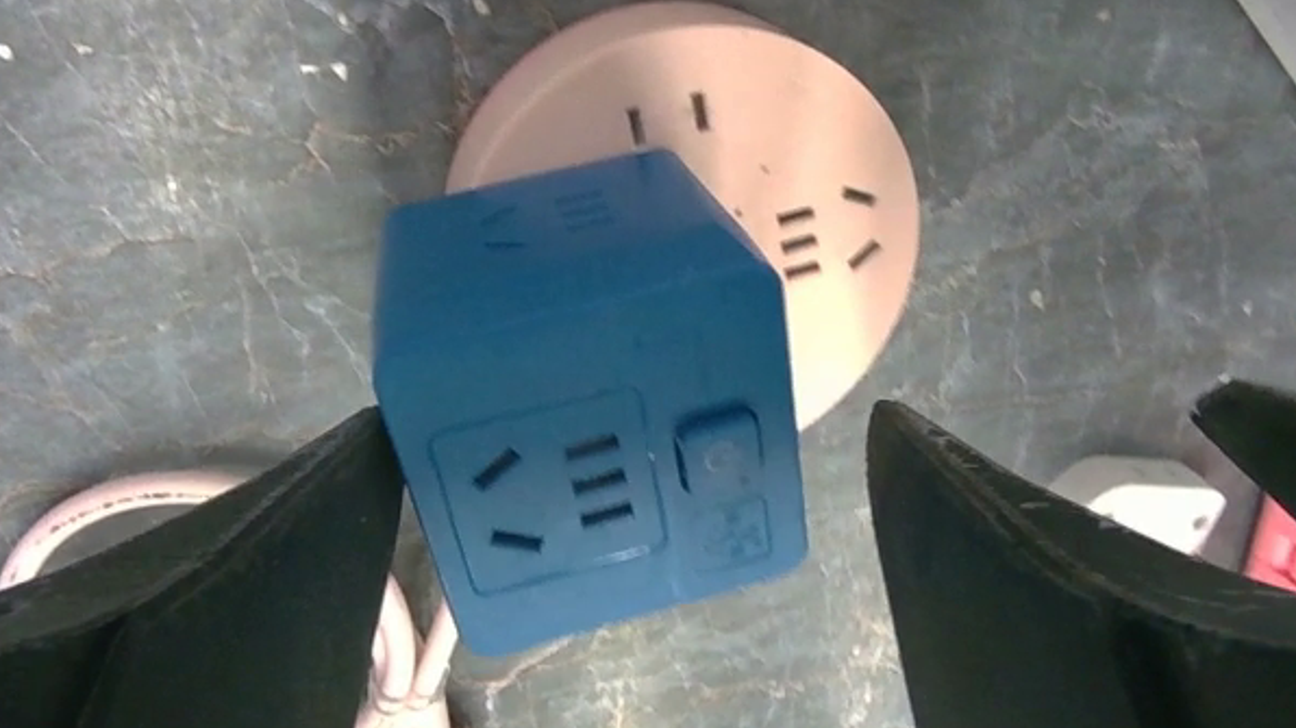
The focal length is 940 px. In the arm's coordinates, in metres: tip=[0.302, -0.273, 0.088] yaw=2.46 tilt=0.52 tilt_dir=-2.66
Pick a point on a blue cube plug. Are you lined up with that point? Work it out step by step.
Blue cube plug: pixel (579, 331)
Where the gripper would land: (631, 429)
Error right in the picture ≈ -0.009 m
Error up in the picture ≈ 0.022 m
Picture right, in the arm's axes = (cos(yaw), sin(yaw)) = (cos(2.46), sin(2.46)) = (-0.777, 0.630)
Picture up, in the arm's axes = (-sin(yaw), cos(yaw)) = (-0.630, -0.777)
Move = error right × picture right + error up × picture up = -0.009 × (-0.777, 0.630) + 0.022 × (-0.630, -0.777) = (-0.007, -0.023) m
Target = tip + move = (0.302, -0.273) + (-0.007, -0.023) = (0.295, -0.296) m
Length of the move = √((-0.007)² + (-0.023)²) = 0.024 m
Lined up (within 0.02 m)? 0.024 ≥ 0.02, so no
